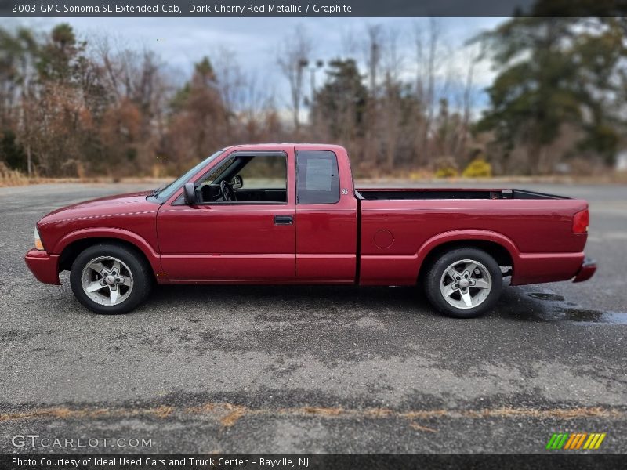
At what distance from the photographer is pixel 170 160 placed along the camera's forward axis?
7734mm

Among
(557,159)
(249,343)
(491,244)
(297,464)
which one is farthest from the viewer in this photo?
(557,159)

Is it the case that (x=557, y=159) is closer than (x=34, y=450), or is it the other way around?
(x=34, y=450)

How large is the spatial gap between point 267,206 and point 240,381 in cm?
179

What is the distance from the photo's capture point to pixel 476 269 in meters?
4.25

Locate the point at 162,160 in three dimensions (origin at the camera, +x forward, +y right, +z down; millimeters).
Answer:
(7051, -2769, -1359)

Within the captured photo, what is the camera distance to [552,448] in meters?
2.30

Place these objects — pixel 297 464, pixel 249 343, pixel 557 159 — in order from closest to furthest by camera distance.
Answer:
pixel 297 464 → pixel 249 343 → pixel 557 159

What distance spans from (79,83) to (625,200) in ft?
52.4

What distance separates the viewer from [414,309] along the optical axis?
439 centimetres

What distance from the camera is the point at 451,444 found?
2.30 metres

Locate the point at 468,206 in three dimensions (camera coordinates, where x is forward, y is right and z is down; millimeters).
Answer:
(4039, 1627, -301)

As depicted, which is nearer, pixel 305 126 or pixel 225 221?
pixel 225 221

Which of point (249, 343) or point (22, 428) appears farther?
point (249, 343)

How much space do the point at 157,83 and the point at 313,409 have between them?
7508 millimetres

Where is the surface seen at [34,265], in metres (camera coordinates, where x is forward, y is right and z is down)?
(4.04, -2.94, 0.33)

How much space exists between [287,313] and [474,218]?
2241 millimetres

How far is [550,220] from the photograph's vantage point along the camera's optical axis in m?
3.99

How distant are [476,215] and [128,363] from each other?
11.8ft

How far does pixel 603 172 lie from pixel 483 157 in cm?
653

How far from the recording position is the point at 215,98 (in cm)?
1385

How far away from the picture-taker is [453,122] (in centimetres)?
2075

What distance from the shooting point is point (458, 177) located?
56.6ft
